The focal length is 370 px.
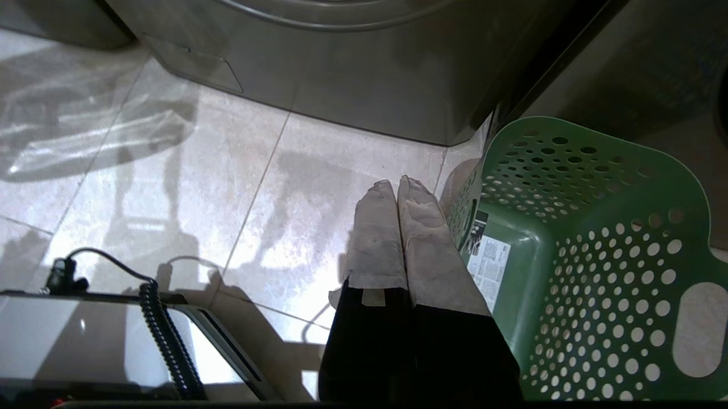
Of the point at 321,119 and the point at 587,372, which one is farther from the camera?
the point at 321,119

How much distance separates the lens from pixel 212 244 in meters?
0.72

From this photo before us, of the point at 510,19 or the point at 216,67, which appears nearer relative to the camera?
the point at 510,19

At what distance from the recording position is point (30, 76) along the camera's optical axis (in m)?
0.80

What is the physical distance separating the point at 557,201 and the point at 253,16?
1.855ft

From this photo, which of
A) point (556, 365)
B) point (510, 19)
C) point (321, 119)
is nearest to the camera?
point (510, 19)

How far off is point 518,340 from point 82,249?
0.86m

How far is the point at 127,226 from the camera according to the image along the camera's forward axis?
28.48 inches

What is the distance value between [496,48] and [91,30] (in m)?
0.79

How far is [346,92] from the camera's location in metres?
0.64

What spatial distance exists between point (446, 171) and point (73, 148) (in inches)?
30.70

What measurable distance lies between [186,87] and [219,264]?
39.8cm

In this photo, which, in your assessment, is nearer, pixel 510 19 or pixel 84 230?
pixel 510 19

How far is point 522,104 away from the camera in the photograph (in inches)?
22.31

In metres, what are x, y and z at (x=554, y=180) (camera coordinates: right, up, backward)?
(0.304, 0.036, -0.577)

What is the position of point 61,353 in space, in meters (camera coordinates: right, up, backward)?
(-0.356, -0.177, -0.429)

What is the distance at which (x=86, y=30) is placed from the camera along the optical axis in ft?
2.44

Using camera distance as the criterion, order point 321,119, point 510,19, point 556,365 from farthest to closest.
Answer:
point 321,119
point 556,365
point 510,19

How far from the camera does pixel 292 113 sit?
793 mm

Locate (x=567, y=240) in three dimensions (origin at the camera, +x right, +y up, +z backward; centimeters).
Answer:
(37.7, -6.7, -66.8)

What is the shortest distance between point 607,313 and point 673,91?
0.998 ft

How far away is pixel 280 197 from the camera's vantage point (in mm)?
746

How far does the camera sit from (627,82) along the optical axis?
0.43 meters
